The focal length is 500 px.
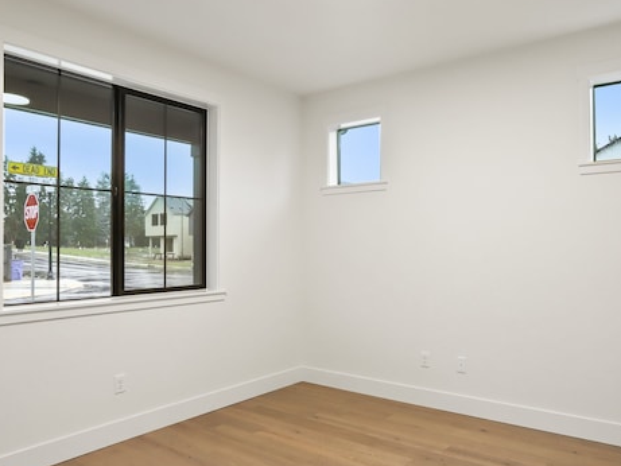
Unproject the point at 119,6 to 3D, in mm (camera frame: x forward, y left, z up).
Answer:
(3190, 1157, 1384)

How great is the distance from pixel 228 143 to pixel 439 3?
2.04 metres

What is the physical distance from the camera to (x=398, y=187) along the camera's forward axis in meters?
4.26

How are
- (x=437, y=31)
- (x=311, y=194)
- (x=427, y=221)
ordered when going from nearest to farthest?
(x=437, y=31)
(x=427, y=221)
(x=311, y=194)

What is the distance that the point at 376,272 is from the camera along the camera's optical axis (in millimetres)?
4395

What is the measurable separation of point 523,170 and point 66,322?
3.24 meters

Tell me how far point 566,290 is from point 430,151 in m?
1.51

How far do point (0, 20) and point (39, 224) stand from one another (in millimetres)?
1157

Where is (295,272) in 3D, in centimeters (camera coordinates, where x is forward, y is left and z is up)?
(488, 13, -39)

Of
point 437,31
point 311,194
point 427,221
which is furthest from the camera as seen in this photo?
point 311,194

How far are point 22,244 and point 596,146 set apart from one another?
3760mm

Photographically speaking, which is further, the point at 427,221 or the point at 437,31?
the point at 427,221

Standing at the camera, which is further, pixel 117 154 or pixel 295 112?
pixel 295 112

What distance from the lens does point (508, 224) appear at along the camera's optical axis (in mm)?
3634

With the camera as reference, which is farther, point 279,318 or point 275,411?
point 279,318

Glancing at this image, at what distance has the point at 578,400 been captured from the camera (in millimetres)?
3290

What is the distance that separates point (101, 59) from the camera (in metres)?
3.40

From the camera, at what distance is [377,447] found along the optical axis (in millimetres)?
3214

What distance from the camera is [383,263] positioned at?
4353 mm

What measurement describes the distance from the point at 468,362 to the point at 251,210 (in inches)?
87.3

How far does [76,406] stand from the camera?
3219 mm

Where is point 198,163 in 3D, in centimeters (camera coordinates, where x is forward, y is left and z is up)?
(423, 91, 57)

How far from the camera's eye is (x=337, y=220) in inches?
185
